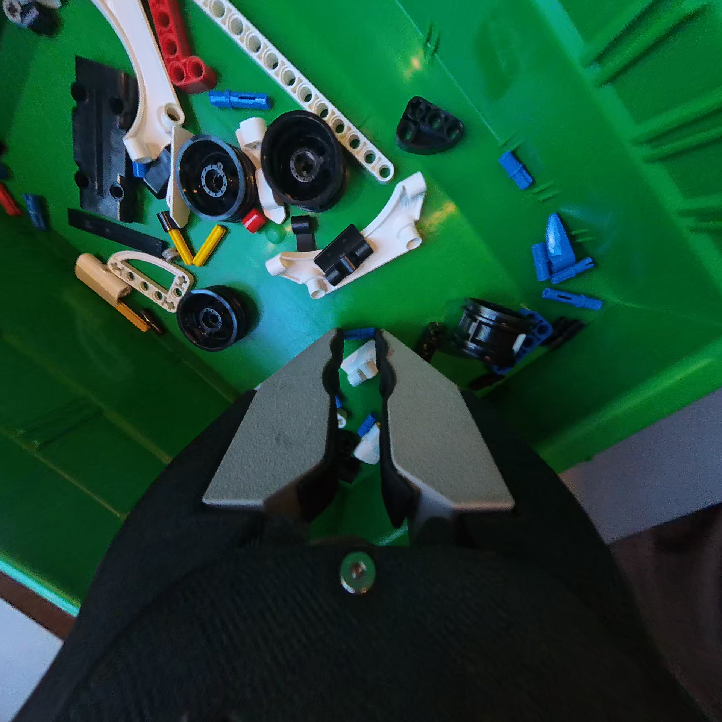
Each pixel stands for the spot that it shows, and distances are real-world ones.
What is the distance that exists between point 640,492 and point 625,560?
0.156 meters

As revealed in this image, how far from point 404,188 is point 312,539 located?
0.171 metres

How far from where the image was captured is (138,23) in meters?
0.114

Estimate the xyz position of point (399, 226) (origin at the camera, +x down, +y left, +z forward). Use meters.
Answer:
(-0.057, -0.016, 0.129)

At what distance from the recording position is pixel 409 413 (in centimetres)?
8.6

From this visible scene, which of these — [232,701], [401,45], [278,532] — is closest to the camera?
[232,701]

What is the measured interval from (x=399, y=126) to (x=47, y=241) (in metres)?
0.181

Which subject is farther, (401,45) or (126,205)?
(126,205)

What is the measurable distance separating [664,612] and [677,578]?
0.031 m

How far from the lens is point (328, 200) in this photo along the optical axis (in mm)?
122

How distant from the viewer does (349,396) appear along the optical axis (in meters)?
0.170

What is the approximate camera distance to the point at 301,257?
0.134 metres

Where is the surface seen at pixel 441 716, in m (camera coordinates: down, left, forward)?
(0.043, -0.010, 0.037)

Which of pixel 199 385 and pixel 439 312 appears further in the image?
pixel 199 385

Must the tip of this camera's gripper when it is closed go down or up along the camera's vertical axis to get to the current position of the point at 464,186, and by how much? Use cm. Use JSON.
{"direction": "up", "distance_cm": 5.8}

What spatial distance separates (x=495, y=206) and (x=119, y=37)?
0.165 meters

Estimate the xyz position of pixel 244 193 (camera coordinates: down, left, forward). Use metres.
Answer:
(-0.068, 0.047, 0.123)

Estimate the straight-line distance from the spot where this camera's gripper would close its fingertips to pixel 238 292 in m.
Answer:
0.065

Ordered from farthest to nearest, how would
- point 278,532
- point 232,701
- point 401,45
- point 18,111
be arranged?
1. point 18,111
2. point 401,45
3. point 278,532
4. point 232,701

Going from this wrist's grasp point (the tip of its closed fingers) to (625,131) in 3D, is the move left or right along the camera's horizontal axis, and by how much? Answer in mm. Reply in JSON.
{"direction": "right", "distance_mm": 68}

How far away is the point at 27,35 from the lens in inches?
4.91

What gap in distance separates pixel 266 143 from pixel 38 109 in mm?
115

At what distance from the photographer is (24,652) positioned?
18.3 centimetres

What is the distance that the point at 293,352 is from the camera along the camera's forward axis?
0.537 ft

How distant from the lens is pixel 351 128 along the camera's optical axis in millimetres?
117

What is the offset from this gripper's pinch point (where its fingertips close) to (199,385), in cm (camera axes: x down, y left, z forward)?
(2.9, 9.0, 1.7)

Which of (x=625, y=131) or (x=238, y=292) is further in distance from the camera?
(x=238, y=292)
